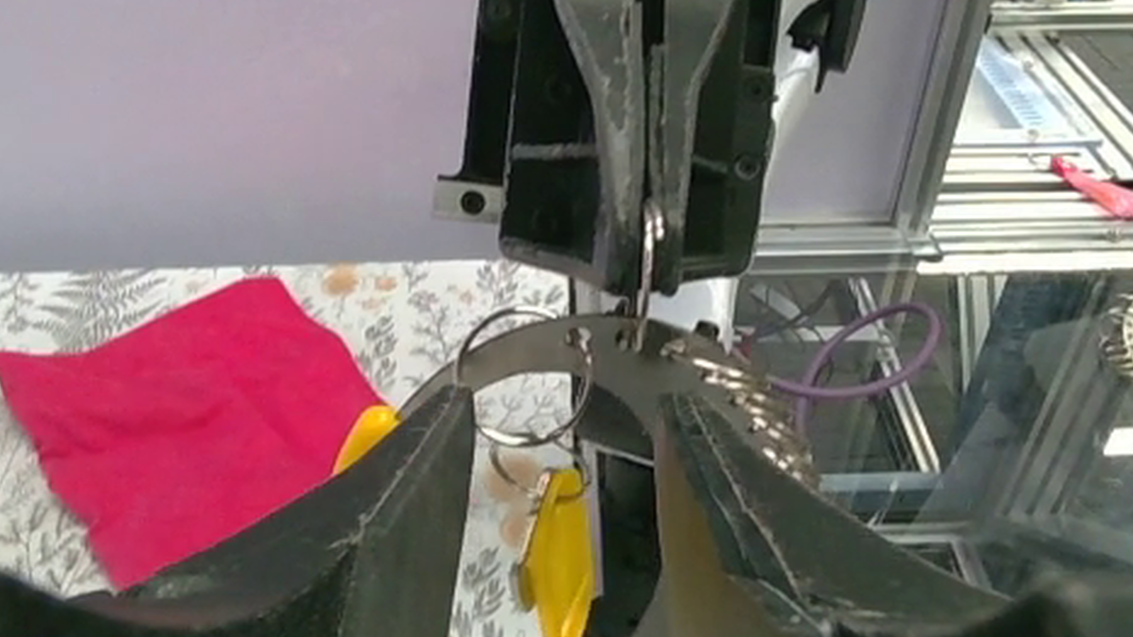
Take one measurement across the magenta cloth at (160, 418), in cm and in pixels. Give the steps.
Real size: about 20.5 cm
Edges: (49, 478), (326, 331)
Apparent size = sqrt((326 - 49)^2 + (478 - 331)^2) = 314 px
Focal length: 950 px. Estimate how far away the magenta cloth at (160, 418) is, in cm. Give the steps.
Distance = focal length * real size / apparent size = 950 * 20.5 / 314 = 62.0 cm
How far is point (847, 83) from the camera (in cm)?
76.9
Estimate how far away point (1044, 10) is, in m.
1.164
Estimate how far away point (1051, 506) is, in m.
0.603
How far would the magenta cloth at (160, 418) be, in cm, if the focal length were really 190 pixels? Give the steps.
Distance = focal length * real size / apparent size = 190 * 20.5 / 314 = 12.4 cm
